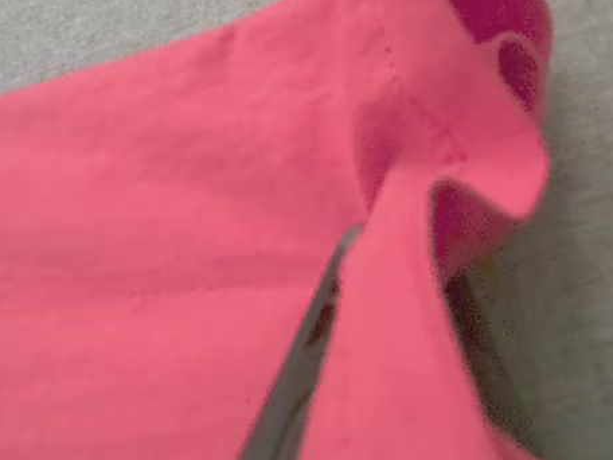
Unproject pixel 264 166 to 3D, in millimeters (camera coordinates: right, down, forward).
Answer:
(-7, -11, 111)

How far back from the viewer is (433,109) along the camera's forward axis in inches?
3.39

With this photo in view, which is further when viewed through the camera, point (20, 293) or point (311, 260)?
point (20, 293)

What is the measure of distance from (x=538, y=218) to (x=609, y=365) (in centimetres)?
2.3

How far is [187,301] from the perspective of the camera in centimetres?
10.8

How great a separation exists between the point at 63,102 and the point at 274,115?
51 mm

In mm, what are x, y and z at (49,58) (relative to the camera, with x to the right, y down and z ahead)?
(-60, -40, 161)

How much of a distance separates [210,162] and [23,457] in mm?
52

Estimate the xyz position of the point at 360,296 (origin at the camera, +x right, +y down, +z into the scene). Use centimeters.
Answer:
(0.6, 0.8, 7.5)

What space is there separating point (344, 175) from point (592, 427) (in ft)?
0.164

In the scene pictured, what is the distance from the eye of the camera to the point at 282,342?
96mm

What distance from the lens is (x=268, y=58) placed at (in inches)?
4.75

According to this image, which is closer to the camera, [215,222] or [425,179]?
[425,179]

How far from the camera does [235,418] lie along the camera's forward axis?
93 millimetres

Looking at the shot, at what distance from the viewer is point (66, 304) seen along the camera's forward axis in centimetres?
11.7

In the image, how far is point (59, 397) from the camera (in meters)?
0.106

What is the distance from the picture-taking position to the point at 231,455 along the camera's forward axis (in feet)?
0.298

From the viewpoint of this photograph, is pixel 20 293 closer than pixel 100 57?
Yes

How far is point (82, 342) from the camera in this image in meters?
0.111

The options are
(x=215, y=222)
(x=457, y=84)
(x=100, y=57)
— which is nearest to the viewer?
(x=457, y=84)

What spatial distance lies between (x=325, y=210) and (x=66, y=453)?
0.167 feet

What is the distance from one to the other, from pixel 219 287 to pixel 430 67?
0.048 meters

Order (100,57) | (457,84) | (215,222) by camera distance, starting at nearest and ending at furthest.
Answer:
(457,84)
(215,222)
(100,57)
